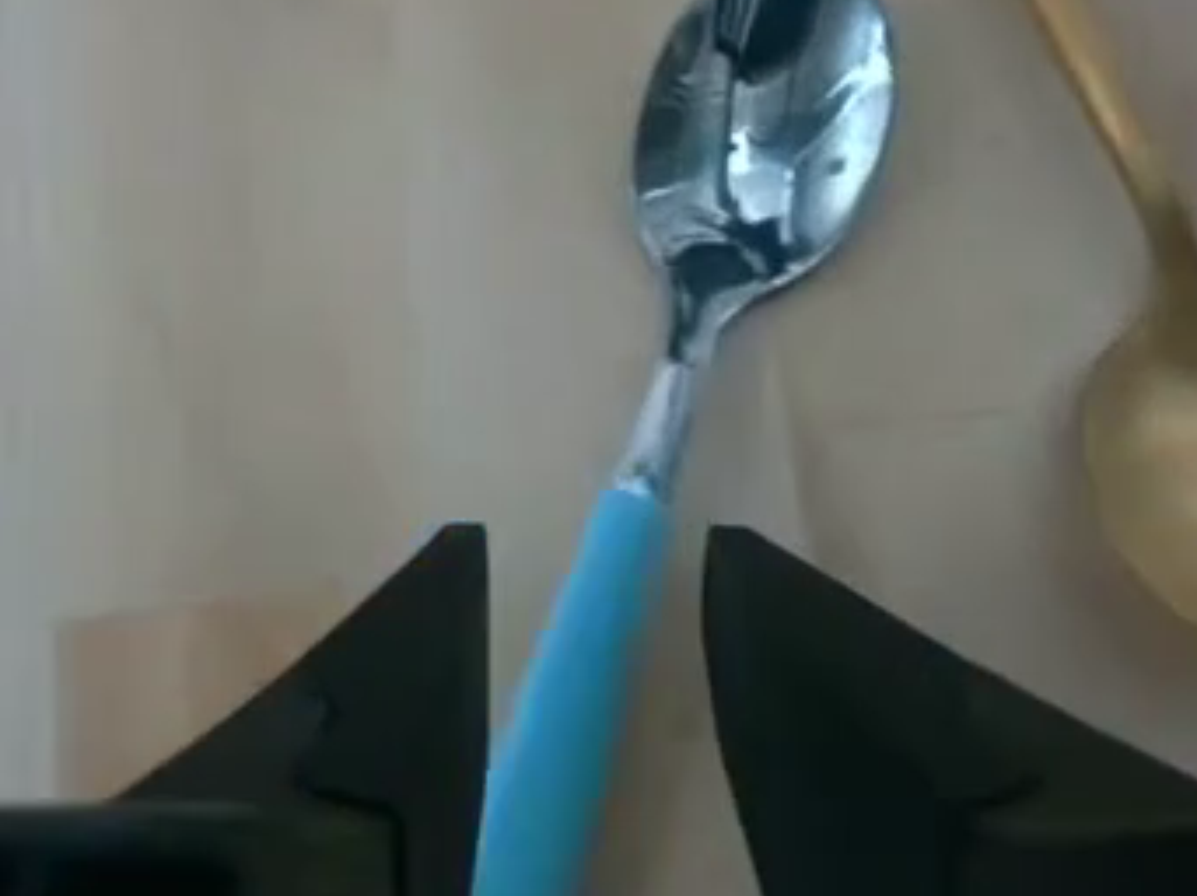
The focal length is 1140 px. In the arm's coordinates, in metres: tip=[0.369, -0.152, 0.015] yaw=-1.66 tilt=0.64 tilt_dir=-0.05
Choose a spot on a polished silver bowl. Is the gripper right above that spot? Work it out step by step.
Polished silver bowl: pixel (715, 260)
Spot straight below the gripper: (594, 586)
Gap right in the picture ~ 0.015 m
Gap up in the picture ~ 0.037 m
Picture right, in the arm's axes = (cos(yaw), sin(yaw)) = (cos(-1.66), sin(-1.66)) = (-0.089, -0.996)
Picture up, in the arm's axes = (-sin(yaw), cos(yaw)) = (0.996, -0.089)
Move = gap right * picture right + gap up * picture up = 0.015 * (-0.089, -0.996) + 0.037 * (0.996, -0.089) = (0.036, -0.018) m
Target = tip + move = (0.369, -0.152) + (0.036, -0.018) = (0.405, -0.170) m
Length of the move = sqrt(0.036**2 + (-0.018)**2) = 0.040 m
Lined up (within 0.02 m)? 0.040 >= 0.02, so no
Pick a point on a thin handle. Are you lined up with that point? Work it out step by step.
Thin handle: pixel (1058, 8)
Spot straight below the gripper: (594, 586)
Gap right in the picture ~ 0.060 m
Gap up in the picture ~ 0.072 m
Picture right, in the arm's axes = (cos(yaw), sin(yaw)) = (cos(-1.66), sin(-1.66)) = (-0.089, -0.996)
Picture up, in the arm's axes = (-sin(yaw), cos(yaw)) = (0.996, -0.089)
Move = gap right * picture right + gap up * picture up = 0.060 * (-0.089, -0.996) + 0.072 * (0.996, -0.089) = (0.066, -0.066) m
Target = tip + move = (0.369, -0.152) + (0.066, -0.066) = (0.435, -0.218) m
Length of the move = sqrt(0.066**2 + (-0.066)**2) = 0.093 m
Lined up (within 0.02 m)? 0.093 >= 0.02, so no
